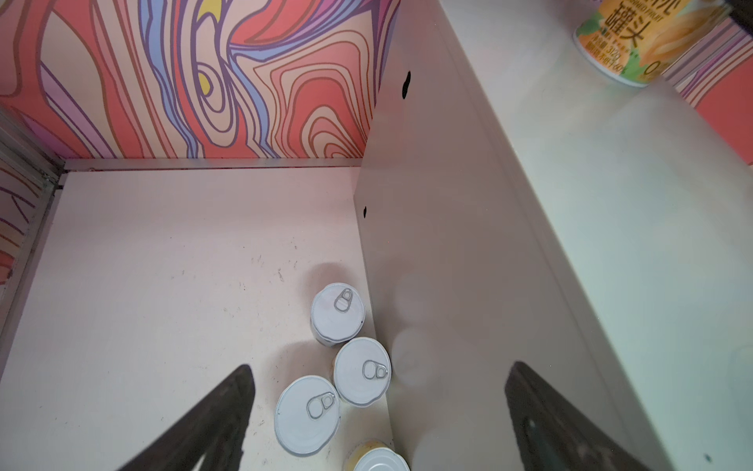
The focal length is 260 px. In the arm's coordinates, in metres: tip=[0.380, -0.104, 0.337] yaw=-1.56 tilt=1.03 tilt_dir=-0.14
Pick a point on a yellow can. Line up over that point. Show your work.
Yellow can: at (636, 35)
Where the gripper would land: (322, 398)
Offset right in the image ≈ 0.177 m
Offset up in the image ≈ 0.200 m
Image right, in the arm's axes = (cos(yaw), sin(yaw)) = (cos(-1.56), sin(-1.56)) = (0.011, -1.000)
Image up, in the arm's axes = (-sin(yaw), cos(yaw)) = (1.000, 0.011)
Move = offset right × image right + offset up × image up = 0.177 × (0.011, -1.000) + 0.200 × (1.000, 0.011) = (0.202, -0.175) m
Target = tip + move = (0.380, -0.104) + (0.202, -0.175) = (0.582, -0.279) m
Distance to move = √(0.202² + (-0.175)²) = 0.267 m
Lined up before the move (within 0.02 m)? 0.267 ≥ 0.02, so no
